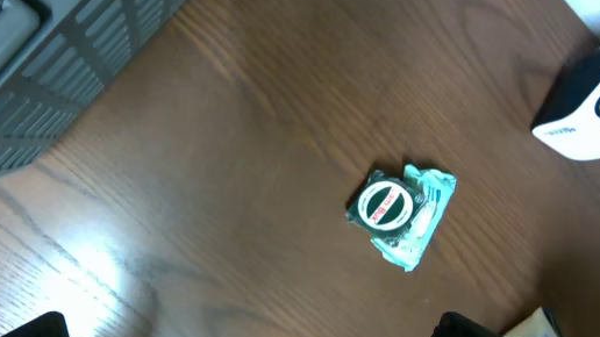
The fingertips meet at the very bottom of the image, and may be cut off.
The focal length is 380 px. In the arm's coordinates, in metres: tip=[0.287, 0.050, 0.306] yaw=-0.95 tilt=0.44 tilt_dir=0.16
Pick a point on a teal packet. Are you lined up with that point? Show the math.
Teal packet: pixel (429, 184)
Going straight down, the gripper lands at: (185, 213)
Offset right in the picture ≈ 0.269 m
Offset up in the picture ≈ 0.035 m
Picture right, in the arm's axes = (cos(yaw), sin(yaw)) = (cos(-0.95), sin(-0.95)) = (0.582, -0.813)
Picture up, in the arm's axes = (-sin(yaw), cos(yaw)) = (0.813, 0.582)
Move = offset right × picture right + offset up × picture up = 0.269 × (0.582, -0.813) + 0.035 × (0.813, 0.582) = (0.185, -0.198) m
Target = tip + move = (0.287, 0.050) + (0.185, -0.198) = (0.472, -0.148) m
Distance to move = √(0.185² + (-0.198)²) = 0.271 m
Lined up (within 0.02 m)? 0.271 ≥ 0.02, so no
